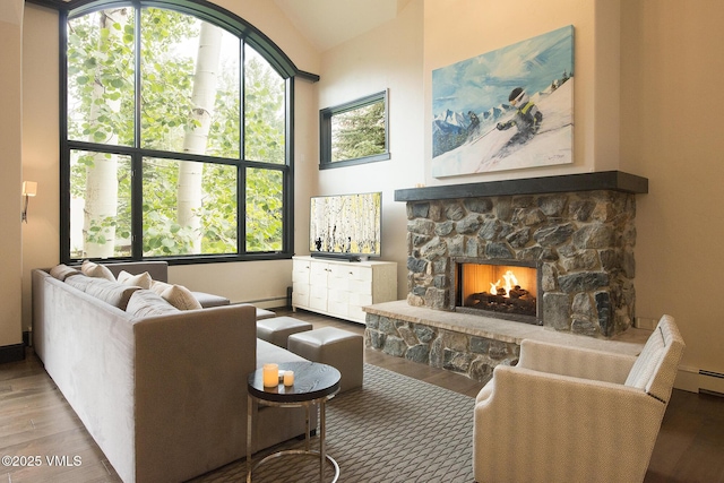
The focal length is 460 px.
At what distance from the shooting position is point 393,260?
581 centimetres

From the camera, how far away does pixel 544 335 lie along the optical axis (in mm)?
3541

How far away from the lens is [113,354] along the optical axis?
7.00ft

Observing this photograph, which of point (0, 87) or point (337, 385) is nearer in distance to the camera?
point (337, 385)

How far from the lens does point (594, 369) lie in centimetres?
234

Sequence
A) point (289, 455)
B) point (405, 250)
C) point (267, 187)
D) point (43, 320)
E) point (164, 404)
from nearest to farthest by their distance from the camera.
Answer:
point (164, 404) → point (289, 455) → point (43, 320) → point (405, 250) → point (267, 187)

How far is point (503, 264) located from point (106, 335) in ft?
10.1

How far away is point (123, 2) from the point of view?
211 inches

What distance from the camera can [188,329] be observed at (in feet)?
6.88

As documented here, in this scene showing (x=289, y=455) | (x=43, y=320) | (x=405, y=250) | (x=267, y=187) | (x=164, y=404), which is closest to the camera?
(x=164, y=404)

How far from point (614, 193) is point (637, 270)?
75 centimetres

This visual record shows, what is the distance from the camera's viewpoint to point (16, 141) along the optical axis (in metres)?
4.10

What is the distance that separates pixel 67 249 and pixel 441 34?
14.8 ft

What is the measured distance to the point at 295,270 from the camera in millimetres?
6402

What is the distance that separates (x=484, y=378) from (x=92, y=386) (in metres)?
2.73

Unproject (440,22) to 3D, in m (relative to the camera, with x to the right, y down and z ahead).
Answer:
(0.77, -2.16, 4.52)

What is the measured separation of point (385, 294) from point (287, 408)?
3094 millimetres

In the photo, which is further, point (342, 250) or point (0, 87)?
point (342, 250)

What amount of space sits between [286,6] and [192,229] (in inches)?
134

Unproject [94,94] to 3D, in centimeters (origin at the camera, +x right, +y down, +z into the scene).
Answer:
(-302, -166, 518)

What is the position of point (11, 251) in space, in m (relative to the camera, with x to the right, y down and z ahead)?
(-3.14, 0.09, 4.11)

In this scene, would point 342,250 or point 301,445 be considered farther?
point 342,250

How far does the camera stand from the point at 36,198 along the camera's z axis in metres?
4.73
